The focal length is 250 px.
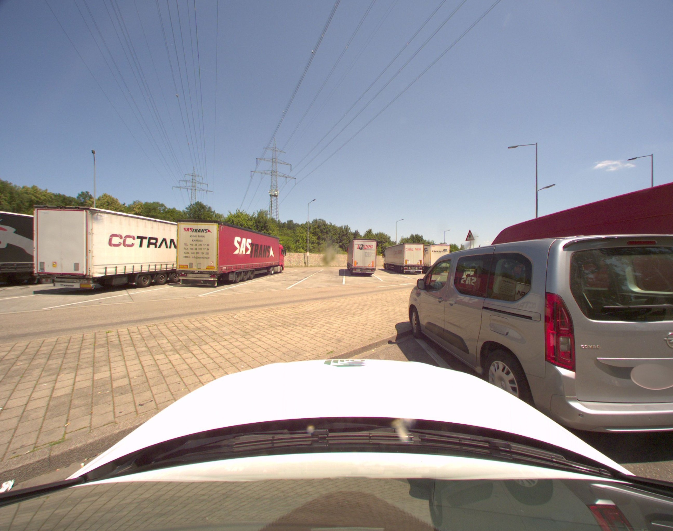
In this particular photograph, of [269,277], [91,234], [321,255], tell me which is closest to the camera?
[91,234]

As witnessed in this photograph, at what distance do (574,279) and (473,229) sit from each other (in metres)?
16.0

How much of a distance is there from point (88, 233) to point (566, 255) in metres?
16.3

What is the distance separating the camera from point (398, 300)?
30.7ft

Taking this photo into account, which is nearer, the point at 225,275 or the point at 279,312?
the point at 279,312

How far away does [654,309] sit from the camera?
202cm

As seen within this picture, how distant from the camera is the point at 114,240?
41.3ft

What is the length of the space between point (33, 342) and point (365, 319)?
247 inches

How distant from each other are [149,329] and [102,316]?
145 inches

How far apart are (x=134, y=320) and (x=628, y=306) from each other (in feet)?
30.2

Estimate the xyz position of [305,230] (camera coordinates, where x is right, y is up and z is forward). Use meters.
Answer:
(-7.78, 7.27, 55.41)

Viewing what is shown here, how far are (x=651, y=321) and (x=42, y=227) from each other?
61.2 feet

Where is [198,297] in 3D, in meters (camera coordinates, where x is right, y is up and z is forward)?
(-6.68, -1.55, 11.75)

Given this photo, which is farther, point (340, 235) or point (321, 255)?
point (340, 235)

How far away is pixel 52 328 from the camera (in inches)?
232

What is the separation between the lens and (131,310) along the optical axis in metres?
8.39

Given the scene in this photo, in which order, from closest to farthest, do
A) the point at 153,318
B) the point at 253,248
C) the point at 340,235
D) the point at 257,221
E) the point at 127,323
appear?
1. the point at 127,323
2. the point at 153,318
3. the point at 253,248
4. the point at 257,221
5. the point at 340,235

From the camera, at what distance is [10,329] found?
5912 mm

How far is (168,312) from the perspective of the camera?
7.76m

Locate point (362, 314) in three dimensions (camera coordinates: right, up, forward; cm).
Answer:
(60, -139, 703)

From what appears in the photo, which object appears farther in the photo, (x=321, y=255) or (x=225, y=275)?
(x=321, y=255)

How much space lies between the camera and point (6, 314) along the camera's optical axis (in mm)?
8040

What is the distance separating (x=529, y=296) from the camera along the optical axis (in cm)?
223
